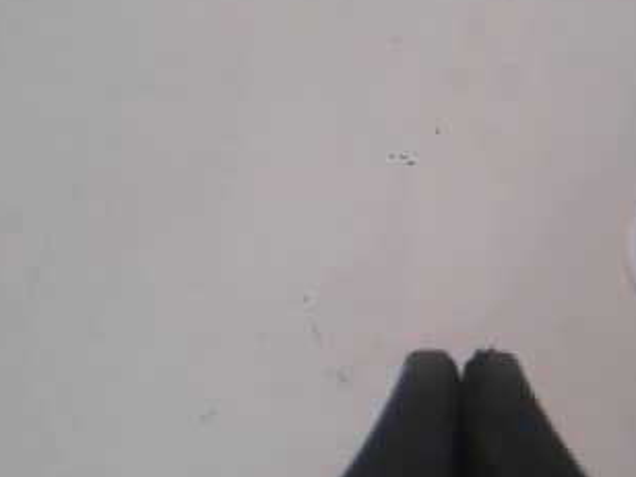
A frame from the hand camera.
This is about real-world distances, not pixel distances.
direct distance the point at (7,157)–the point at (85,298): 7 cm
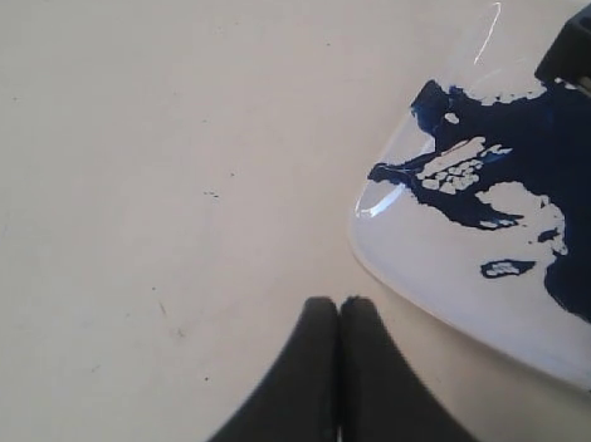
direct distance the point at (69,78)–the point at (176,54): 7 cm
